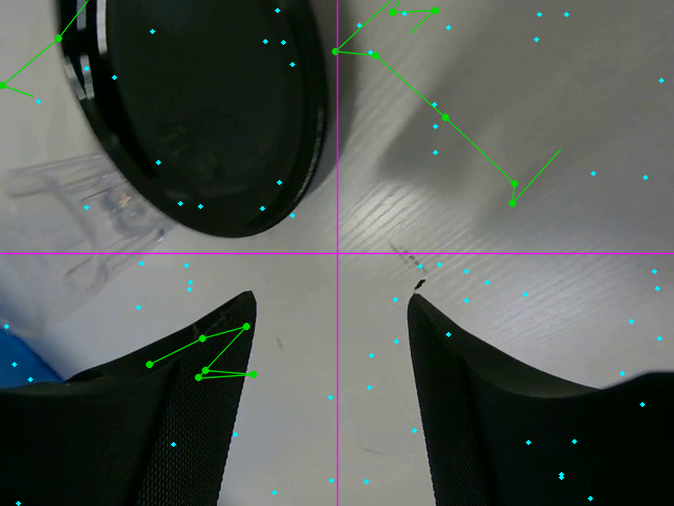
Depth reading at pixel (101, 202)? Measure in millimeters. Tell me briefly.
275 millimeters or so.

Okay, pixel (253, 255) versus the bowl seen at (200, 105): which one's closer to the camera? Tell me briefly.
The bowl seen at (200, 105).

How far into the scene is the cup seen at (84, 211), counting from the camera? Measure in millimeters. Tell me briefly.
Approximately 271 millimeters.

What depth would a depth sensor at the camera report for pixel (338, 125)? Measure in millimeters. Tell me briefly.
Approximately 174 millimeters.

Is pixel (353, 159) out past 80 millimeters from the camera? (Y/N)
Y

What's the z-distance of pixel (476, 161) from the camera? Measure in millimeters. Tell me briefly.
About 155 millimeters.

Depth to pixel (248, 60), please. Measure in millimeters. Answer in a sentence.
I'd estimate 162 millimeters.

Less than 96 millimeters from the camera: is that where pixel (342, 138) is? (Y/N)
N

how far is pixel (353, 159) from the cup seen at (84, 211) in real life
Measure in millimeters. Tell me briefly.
About 199 millimeters, straight-line.

